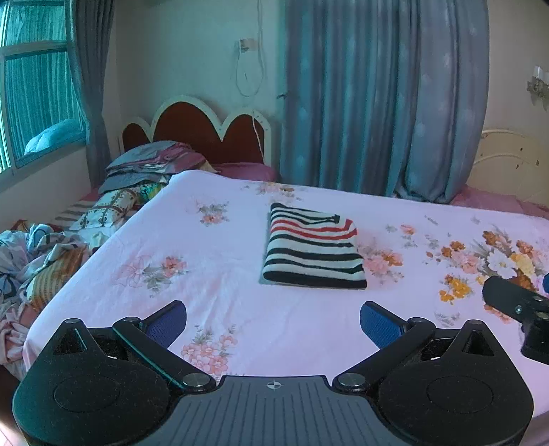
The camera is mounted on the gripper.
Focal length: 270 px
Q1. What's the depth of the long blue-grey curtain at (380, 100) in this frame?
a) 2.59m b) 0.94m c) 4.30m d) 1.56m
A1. d)

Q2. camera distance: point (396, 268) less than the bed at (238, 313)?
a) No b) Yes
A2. a)

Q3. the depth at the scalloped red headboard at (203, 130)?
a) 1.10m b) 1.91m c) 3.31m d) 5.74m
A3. b)

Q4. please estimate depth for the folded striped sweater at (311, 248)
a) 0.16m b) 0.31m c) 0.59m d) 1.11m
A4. c)

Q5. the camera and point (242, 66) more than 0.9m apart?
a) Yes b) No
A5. a)

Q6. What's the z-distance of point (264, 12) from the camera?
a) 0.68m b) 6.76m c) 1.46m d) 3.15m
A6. c)

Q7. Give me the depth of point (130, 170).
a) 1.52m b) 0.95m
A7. a)

